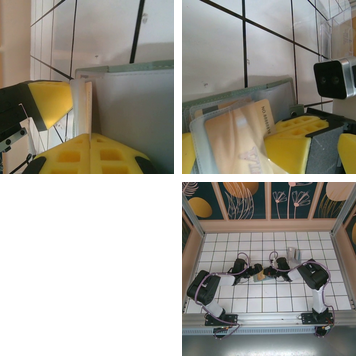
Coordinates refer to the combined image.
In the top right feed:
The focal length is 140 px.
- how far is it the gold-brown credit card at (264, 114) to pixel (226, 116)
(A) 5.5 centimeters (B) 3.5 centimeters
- B
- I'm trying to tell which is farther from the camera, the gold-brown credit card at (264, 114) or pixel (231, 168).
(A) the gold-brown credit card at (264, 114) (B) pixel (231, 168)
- A
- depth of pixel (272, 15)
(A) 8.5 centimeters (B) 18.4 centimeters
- B
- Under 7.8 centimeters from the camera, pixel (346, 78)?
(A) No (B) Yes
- A
